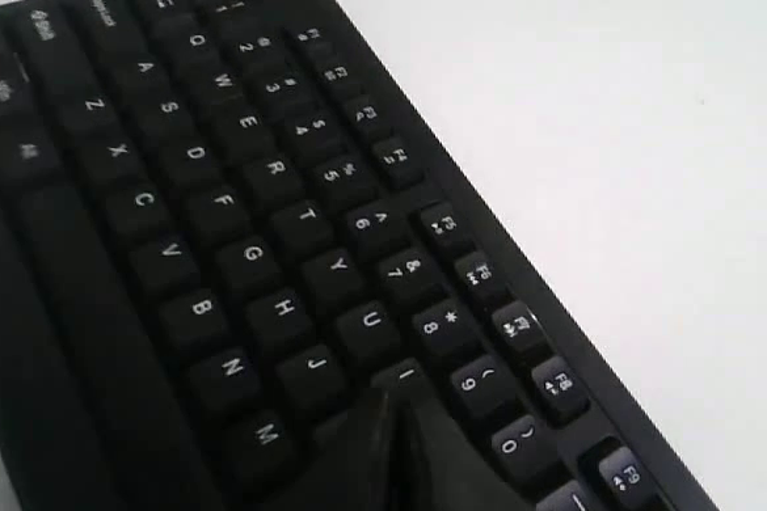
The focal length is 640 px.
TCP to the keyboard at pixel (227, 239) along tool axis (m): 0.073
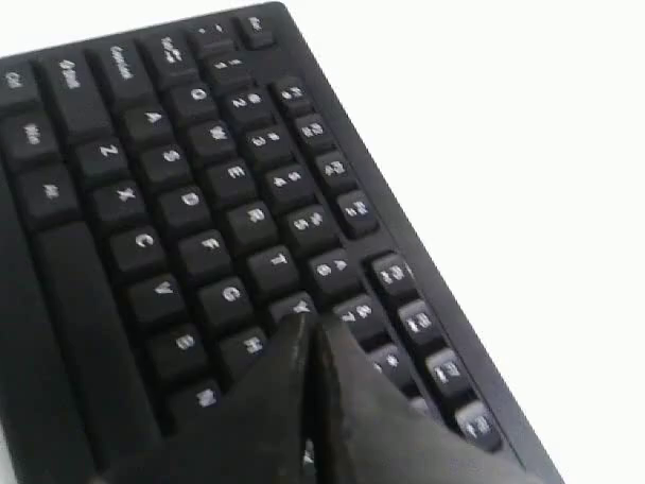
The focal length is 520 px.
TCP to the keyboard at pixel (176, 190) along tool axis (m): 0.076
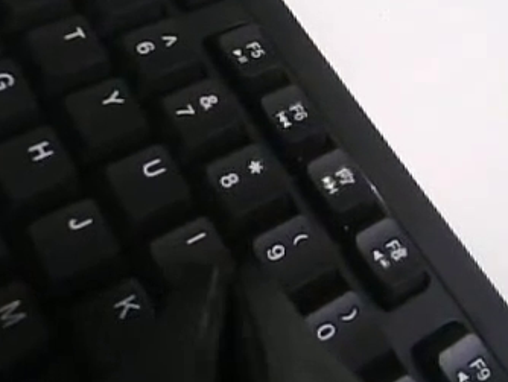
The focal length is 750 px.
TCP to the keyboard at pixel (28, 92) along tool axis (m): 0.054
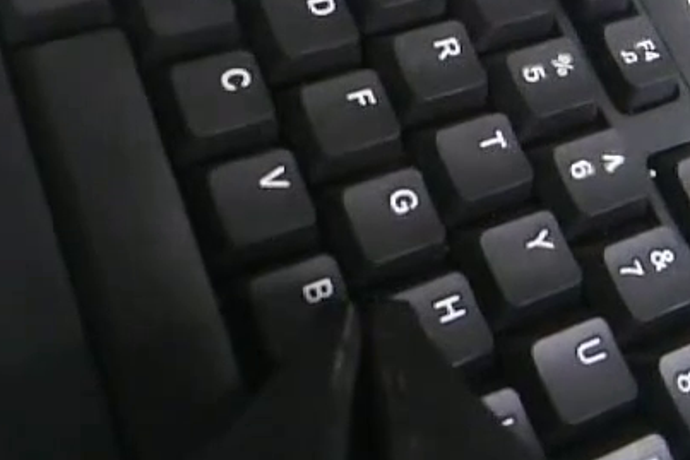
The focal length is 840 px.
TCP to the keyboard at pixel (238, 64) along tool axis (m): 0.037
